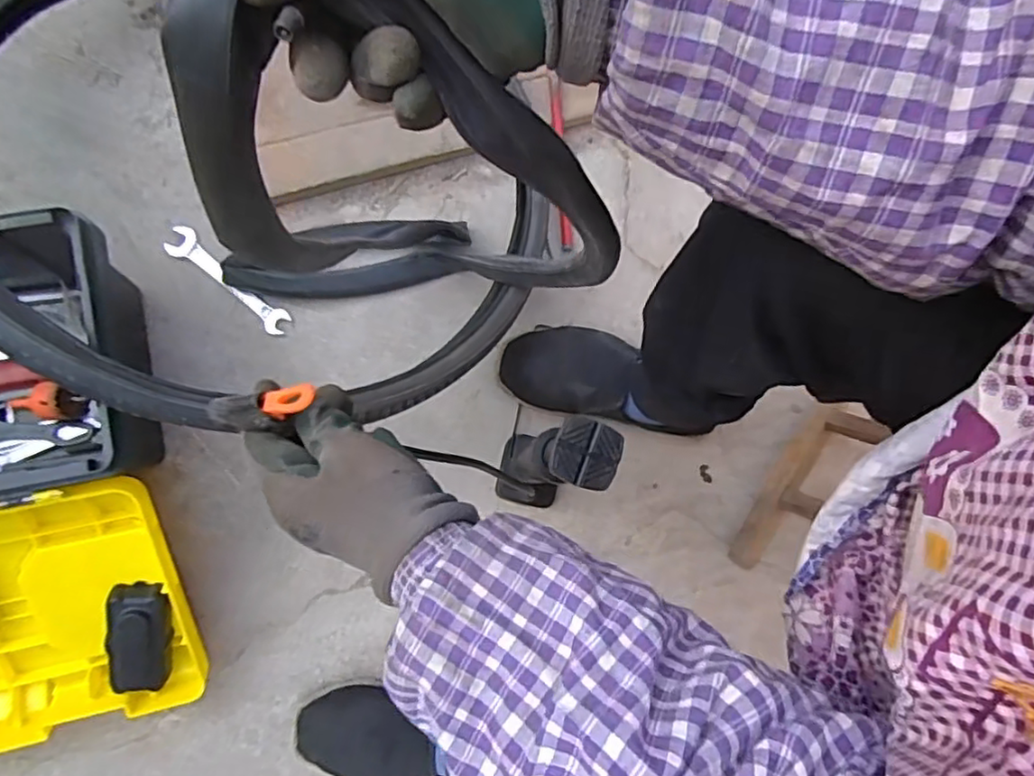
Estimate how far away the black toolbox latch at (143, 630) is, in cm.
58.6
